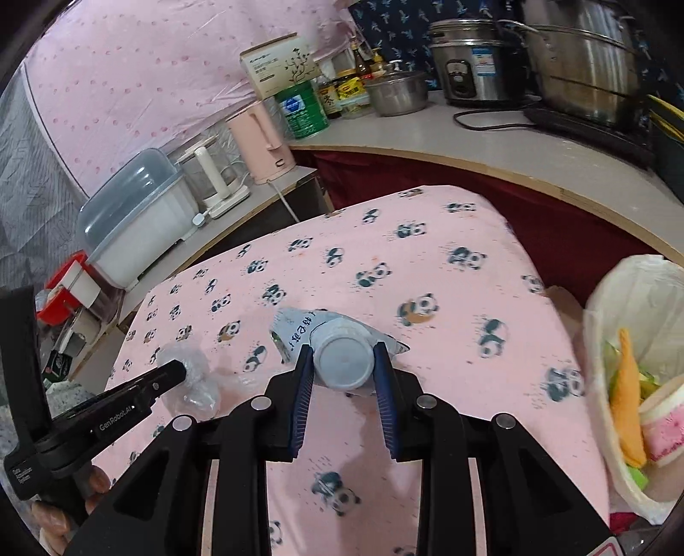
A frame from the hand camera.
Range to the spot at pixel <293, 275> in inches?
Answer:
It's about 12.8 inches away.
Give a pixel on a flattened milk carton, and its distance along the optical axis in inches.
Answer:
<338, 342>, 4.6 inches
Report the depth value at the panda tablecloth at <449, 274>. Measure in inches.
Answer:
It's about 9.3 inches away.
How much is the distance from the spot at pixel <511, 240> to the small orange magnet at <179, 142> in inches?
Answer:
I don't see a small orange magnet.
